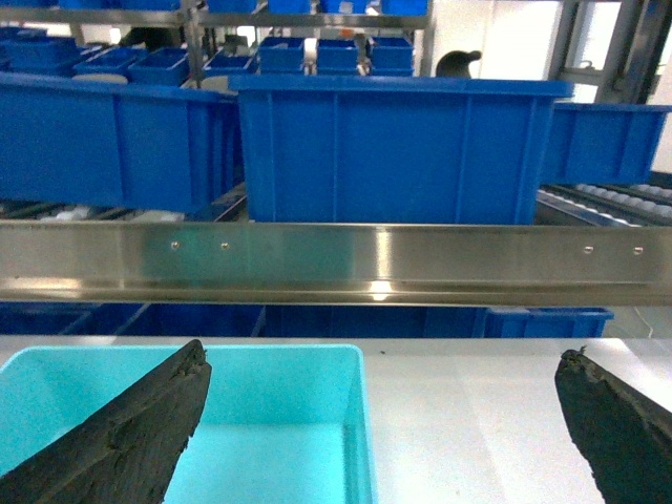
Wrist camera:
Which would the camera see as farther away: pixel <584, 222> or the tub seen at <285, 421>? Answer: pixel <584, 222>
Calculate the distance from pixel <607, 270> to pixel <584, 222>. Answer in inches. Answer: about 2.4 inches
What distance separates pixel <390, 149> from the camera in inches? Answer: about 17.6 inches
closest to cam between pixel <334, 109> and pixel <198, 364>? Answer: pixel <198, 364>
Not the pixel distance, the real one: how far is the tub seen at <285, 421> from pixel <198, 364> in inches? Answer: about 14.4 inches
